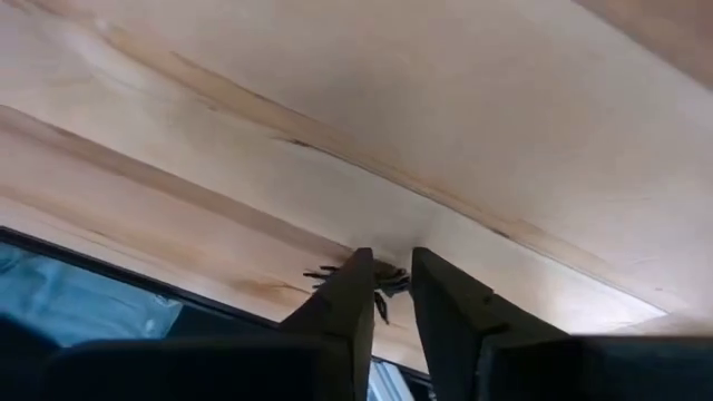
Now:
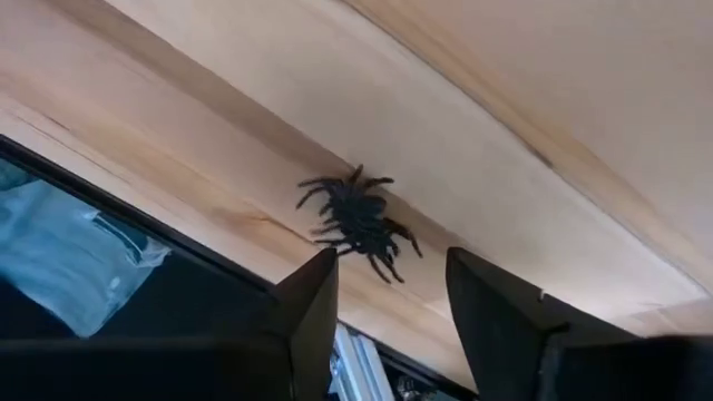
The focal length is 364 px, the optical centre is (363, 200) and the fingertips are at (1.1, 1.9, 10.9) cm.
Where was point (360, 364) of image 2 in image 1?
[384, 384]
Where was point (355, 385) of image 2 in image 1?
[380, 398]
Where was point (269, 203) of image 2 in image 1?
[286, 276]
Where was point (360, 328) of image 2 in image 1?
[382, 356]
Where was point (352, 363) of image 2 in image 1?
[377, 383]
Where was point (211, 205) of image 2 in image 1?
[233, 278]
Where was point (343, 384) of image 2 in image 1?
out of view
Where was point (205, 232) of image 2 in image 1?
[229, 296]
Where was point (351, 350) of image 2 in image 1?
[376, 373]
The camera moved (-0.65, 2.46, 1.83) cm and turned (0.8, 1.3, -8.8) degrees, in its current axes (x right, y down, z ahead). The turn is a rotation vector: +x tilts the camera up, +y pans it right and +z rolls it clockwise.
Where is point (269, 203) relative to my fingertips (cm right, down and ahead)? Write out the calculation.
Match in image 1: (286, 276)
Lens distortion: small
With the camera's turn undone = (286, 276) rotated by (-0.8, -1.3, 8.8) degrees = (266, 268)
Parallax in y = 268 - 203 = 65 px
Pixels from centre = 268 - 200 = 68 px
Depth = (focal length × move down - pixels from centre × move ahead) / parallax = (364 × 2.46 - 68 × 1.83) / 65 = (895.44 - 124.44) / 65 = 771 / 65 = 11.9 cm
Right of the camera = (x - centre x) × depth / focal length = (269 - 363) × 11.9 / 364 = -3.1 cm
Down from the camera = (y - centre y) × depth / focal length = (203 - 200) × 11.9 / 364 = 0.1 cm
From the fingertips = (right, down, depth) - fingertips = (-3.1, 0.1, 11.9) - (1.1, 1.9, 10.9) = (-4.2, -1.8, 1.0) cm
If I closed now, would that point be between the fingertips? no
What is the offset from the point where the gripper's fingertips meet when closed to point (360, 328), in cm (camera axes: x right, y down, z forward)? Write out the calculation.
Match in image 1: (382, 356)
Lens distortion: small
With the camera's turn undone = (382, 356) rotated by (-0.8, -1.3, 8.8) degrees = (349, 362)
Parallax in y = 362 - 328 = 34 px
Pixels from centre = 362 - 200 = 162 px
Depth = (focal length × move down - pixels from centre × move ahead) / parallax = (364 × 2.46 - 162 × 1.83) / 34 = (895.44 - 296.46) / 34 = 598.98 / 34 = 17.6 cm
Right of the camera = (x - centre x) × depth / focal length = (360 - 363) × 17.6 / 364 = -0.1 cm
Down from the camera = (y - centre y) × depth / focal length = (328 - 200) × 17.6 / 364 = 6.2 cm
From the fingertips = (right, down, depth) - fingertips = (-0.1, 6.2, 17.6) - (1.1, 1.9, 10.9) = (-1.2, 4.3, 6.7) cm
If I closed now, would that point be between the fingertips? no
